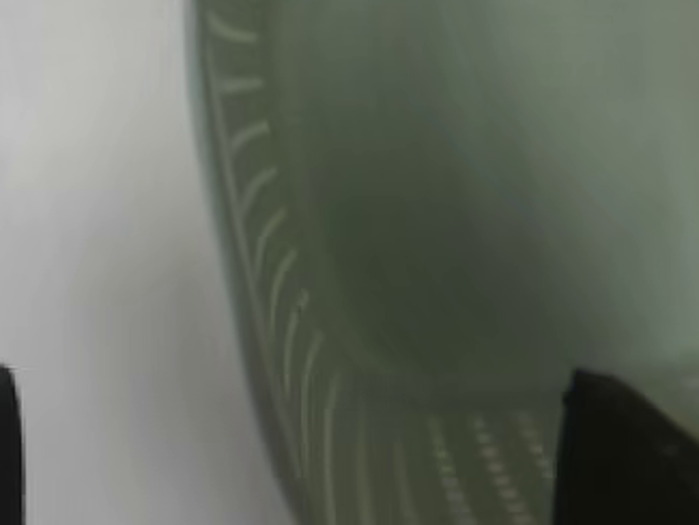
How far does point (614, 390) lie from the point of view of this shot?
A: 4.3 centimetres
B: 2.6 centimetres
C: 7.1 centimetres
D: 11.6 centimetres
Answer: D
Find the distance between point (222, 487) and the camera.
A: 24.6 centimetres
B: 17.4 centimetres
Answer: A
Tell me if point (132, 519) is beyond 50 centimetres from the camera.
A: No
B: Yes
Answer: A
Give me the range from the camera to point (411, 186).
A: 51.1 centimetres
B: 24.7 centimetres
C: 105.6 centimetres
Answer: B
